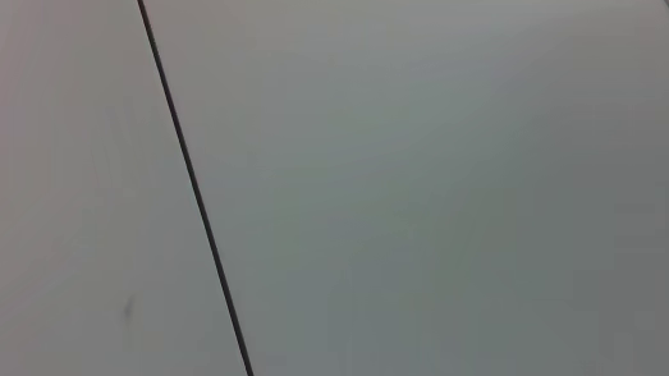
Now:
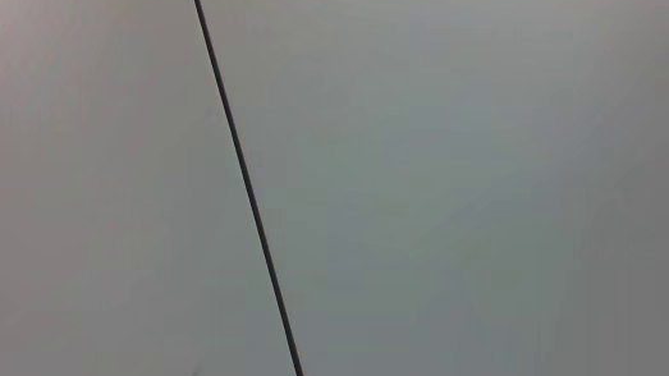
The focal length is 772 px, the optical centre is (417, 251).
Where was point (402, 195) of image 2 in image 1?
[325, 137]
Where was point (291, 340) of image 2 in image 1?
[221, 270]
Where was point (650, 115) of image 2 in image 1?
[556, 65]
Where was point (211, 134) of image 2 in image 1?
[142, 79]
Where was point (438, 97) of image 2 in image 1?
[359, 46]
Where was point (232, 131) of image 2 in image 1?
[161, 75]
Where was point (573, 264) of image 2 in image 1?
[482, 200]
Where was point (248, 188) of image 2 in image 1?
[179, 130]
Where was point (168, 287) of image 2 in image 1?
[103, 221]
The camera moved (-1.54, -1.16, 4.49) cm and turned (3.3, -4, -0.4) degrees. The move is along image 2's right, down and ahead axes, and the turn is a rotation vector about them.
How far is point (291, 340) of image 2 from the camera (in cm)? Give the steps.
Same point in image 1: (221, 270)
Lens distortion: small
With the camera's turn undone = (221, 270) rotated by (-3.3, 4, 0.4) degrees = (277, 313)
Shift in y = 313 − 340 = -27 px
Pixels from centre = 313 − 251 = 62 px
Depth = (focal length × move down − pixels from centre × move ahead) / shift = (772 × (-1.16) − 62 × 4.49) / (-27) = (-895.52 − 278.38) / (-27) = -1173.9 / (-27) = 43.5 cm
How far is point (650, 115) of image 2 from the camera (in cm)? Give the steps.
Same point in image 1: (556, 65)
Lens distortion: small
With the camera's turn undone = (556, 65) rotated by (-3.3, 4, 0.4) degrees = (612, 110)
Shift in x = 612 − 650 = -38 px
Pixels from centre = 612 − 417 = 195 px
Depth = (focal length × move right − pixels from centre × move ahead) / shift = (772 × (-1.54) − 195 × 4.49) / (-38) = (-1188.88 − 875.55) / (-38) = -2064.43 / (-38) = 54.3 cm
